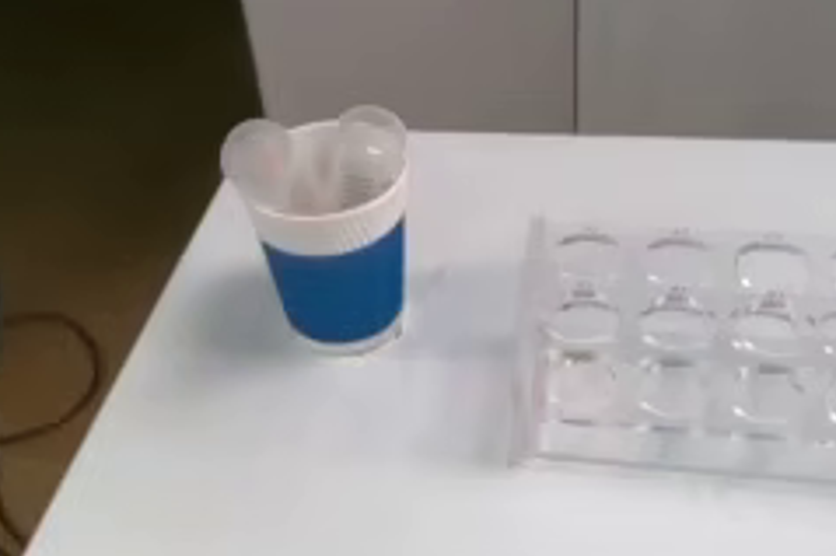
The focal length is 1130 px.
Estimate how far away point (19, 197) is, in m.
2.117
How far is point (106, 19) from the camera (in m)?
2.590
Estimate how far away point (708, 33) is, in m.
1.362
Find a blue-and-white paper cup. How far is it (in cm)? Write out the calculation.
Position in the image: (334, 253)
Edges: (274, 280), (404, 252)
Apparent size = √((404 - 274)² + (280 - 252)²) = 133 px
Actual size ≈ 6.1 cm
Depth = focal length · actual size / apparent size = 1130 · 6.1 / 133 = 51.8 cm
